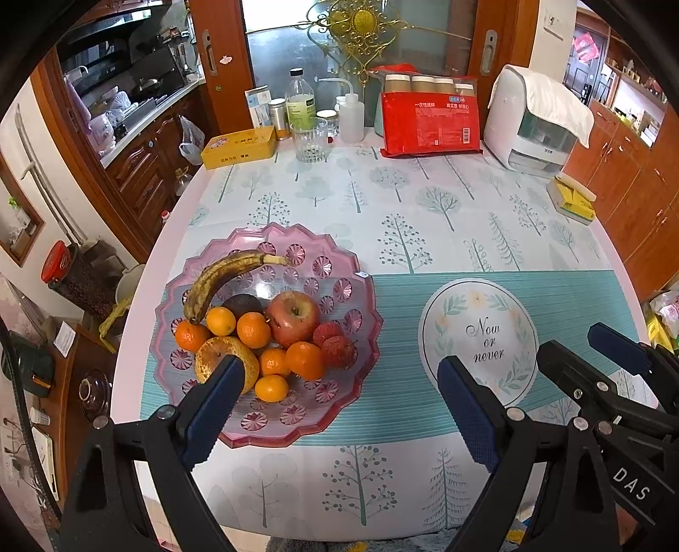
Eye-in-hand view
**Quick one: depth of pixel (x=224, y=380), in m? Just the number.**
0.093

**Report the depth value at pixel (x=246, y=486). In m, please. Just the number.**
0.231

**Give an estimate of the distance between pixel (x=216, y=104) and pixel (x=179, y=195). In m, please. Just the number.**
1.100

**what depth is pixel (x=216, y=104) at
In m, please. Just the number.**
0.577

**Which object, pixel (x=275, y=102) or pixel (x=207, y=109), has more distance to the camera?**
pixel (x=207, y=109)

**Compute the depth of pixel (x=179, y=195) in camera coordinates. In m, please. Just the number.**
1.428

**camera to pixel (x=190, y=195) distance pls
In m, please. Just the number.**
0.508

